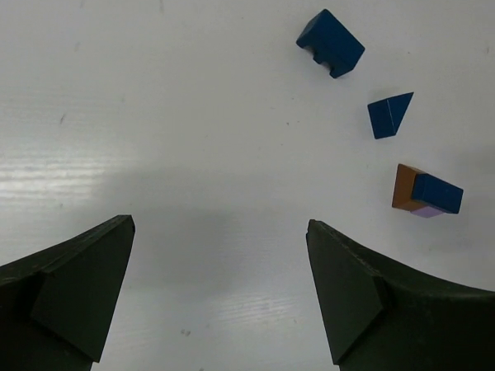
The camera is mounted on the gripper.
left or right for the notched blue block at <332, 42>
right

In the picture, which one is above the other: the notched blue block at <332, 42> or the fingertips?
the notched blue block at <332, 42>

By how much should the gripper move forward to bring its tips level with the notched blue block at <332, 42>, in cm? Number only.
22.7

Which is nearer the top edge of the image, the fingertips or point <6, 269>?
the fingertips

